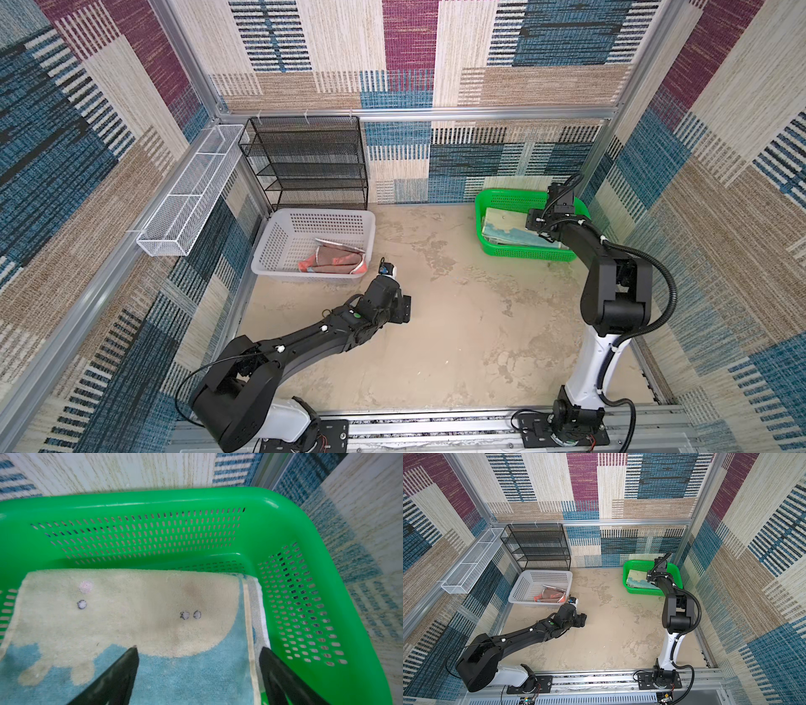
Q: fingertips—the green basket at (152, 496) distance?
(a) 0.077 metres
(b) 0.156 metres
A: b
